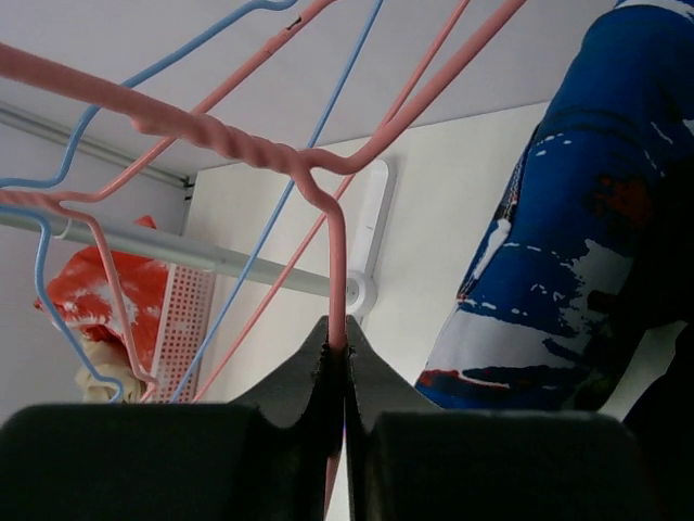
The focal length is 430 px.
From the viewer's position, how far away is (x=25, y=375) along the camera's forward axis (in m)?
0.780

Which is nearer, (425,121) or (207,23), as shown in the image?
(207,23)

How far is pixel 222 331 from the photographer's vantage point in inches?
29.32

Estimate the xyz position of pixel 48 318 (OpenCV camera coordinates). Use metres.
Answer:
(-0.571, 0.104, 0.803)

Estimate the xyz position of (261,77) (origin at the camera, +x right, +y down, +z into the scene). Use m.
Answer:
(-0.101, -0.222, 0.504)

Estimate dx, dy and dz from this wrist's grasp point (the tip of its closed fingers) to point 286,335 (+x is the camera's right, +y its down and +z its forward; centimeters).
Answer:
(-8.7, 8.8, 49.0)

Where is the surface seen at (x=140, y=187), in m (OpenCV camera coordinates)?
(-0.452, -0.168, 0.925)

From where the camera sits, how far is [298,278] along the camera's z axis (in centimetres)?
44.8

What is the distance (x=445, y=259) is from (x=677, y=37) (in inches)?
13.40

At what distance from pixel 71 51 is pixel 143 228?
1.211 ft

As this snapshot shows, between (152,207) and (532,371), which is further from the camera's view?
(152,207)

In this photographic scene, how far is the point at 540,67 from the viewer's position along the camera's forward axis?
16.02 inches

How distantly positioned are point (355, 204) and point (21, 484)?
587mm

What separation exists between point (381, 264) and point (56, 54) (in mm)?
486

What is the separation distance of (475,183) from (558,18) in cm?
18.7

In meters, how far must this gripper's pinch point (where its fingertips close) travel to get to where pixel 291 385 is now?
0.063

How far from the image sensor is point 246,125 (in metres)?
0.649

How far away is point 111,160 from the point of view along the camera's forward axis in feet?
2.825

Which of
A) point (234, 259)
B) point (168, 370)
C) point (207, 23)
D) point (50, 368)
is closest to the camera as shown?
point (234, 259)

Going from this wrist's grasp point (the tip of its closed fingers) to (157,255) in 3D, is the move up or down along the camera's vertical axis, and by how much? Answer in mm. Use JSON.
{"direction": "up", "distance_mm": 26}

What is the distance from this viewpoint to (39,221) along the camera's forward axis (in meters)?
0.240

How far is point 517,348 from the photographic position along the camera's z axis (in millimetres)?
167

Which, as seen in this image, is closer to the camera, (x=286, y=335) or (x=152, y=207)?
(x=286, y=335)

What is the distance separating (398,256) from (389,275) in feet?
0.085

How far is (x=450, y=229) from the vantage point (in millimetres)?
504

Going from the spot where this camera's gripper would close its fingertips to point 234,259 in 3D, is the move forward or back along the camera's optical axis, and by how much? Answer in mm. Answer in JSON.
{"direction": "forward", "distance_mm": 221}

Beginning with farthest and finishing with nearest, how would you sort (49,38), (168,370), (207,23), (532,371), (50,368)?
(50,368) → (168,370) → (49,38) → (207,23) → (532,371)
